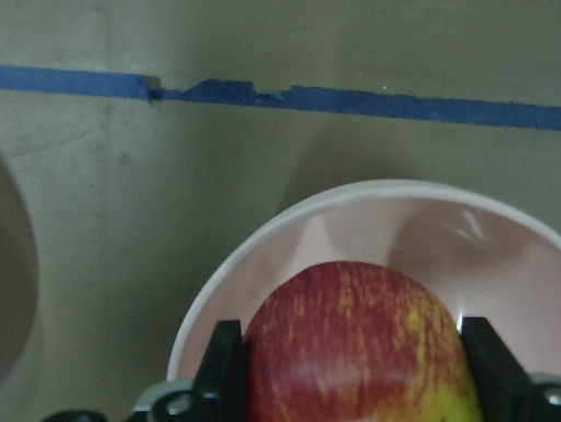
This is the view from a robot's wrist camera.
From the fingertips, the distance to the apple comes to 3.4cm.
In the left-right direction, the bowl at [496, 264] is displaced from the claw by 6.4cm to the right.
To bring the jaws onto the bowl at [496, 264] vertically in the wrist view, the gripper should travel 0.9cm up.
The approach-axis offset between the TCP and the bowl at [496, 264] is 4.9cm.
